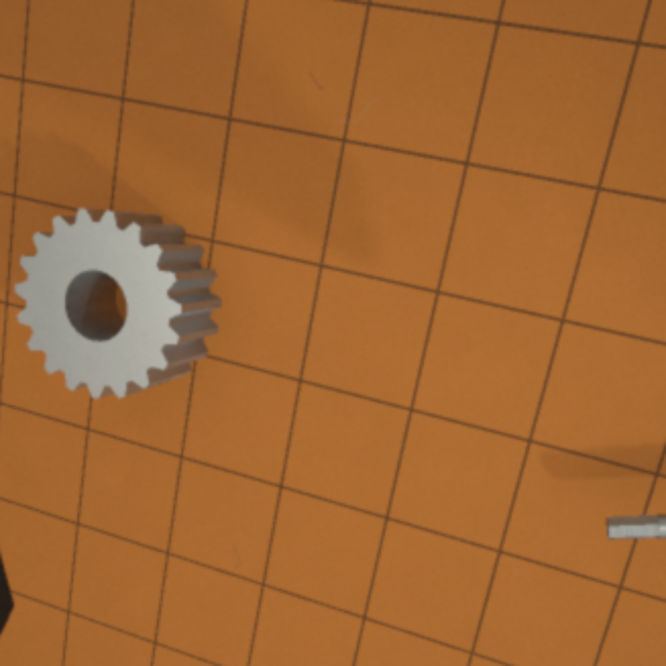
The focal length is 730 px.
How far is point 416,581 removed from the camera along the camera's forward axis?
0.172m

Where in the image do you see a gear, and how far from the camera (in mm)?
(90, 308), 177 mm

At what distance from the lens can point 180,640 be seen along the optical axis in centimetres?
19.4

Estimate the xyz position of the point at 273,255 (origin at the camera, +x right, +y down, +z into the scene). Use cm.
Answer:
(-1.4, -1.8, 17.4)

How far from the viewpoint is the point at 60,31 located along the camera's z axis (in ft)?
0.602

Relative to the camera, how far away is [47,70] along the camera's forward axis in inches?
7.31

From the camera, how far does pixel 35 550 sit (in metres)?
0.205

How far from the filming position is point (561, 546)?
161 mm

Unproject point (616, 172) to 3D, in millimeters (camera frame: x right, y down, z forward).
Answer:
(58, -32, 150)

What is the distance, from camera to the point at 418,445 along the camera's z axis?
0.552ft

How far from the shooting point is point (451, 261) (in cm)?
16.2
